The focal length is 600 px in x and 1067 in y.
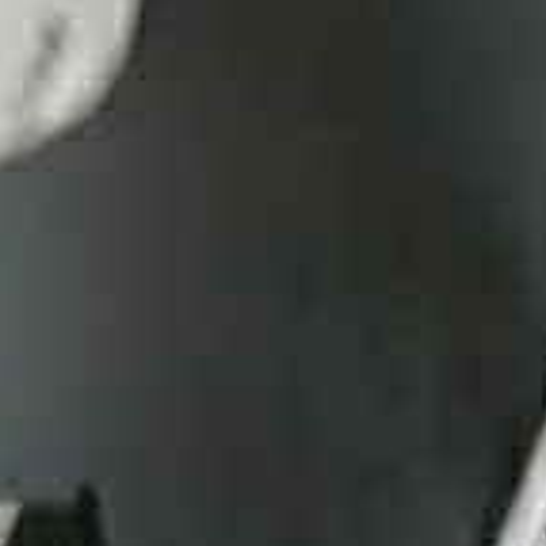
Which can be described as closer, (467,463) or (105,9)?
(105,9)

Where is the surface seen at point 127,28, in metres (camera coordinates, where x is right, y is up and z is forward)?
(-0.050, 0.047, 0.212)

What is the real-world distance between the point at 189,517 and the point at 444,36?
14.6 centimetres

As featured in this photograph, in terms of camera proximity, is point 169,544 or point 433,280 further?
point 169,544

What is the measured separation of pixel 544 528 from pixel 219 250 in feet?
0.48

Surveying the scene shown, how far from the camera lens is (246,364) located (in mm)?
238

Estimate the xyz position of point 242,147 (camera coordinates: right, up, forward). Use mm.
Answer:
(-11, 26, 221)

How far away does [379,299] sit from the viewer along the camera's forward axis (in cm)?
23.3

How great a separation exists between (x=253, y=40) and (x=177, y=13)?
0.03 metres

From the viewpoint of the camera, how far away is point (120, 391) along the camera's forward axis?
0.24 metres

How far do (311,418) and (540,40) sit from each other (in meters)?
0.12

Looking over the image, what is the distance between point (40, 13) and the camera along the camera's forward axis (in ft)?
0.49

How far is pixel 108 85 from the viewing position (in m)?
0.22

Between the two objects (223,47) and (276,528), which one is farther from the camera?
(276,528)

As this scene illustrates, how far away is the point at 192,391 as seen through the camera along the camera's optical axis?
9.43 inches

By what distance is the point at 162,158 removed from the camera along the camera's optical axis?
8.72 inches

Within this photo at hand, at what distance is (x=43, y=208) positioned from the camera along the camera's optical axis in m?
0.23

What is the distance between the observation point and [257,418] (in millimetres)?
242

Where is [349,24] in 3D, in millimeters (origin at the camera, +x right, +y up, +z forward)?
(27, 50, 212)

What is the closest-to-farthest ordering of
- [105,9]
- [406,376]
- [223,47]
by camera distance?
1. [105,9]
2. [223,47]
3. [406,376]

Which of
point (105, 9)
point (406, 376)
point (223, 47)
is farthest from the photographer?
point (406, 376)

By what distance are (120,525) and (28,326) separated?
5.6cm
